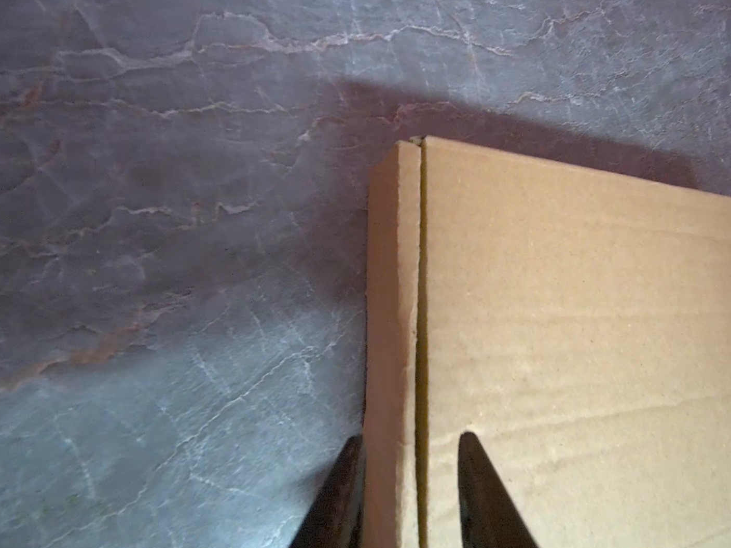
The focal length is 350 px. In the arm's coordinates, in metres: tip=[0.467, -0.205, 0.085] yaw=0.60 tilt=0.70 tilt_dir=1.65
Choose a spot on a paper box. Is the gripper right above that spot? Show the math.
Paper box: at (618, 348)
Going straight down, the gripper lands at: (381, 421)
Gap right in the image ~ 0.109 m
Gap up in the image ~ 0.018 m
Image right, in the arm's axes = (cos(yaw), sin(yaw)) = (cos(0.60), sin(0.60)) = (0.825, 0.565)
Image up, in the arm's axes = (-sin(yaw), cos(yaw)) = (-0.565, 0.825)
Move = gap right * image right + gap up * image up = 0.109 * (0.825, 0.565) + 0.018 * (-0.565, 0.825) = (0.080, 0.076) m
New position = tip + move = (0.467, -0.205) + (0.080, 0.076) = (0.547, -0.129) m
Distance to move = sqrt(0.080**2 + 0.076**2) = 0.110 m
Lined up (within 0.02 m)? 0.110 >= 0.02, so no
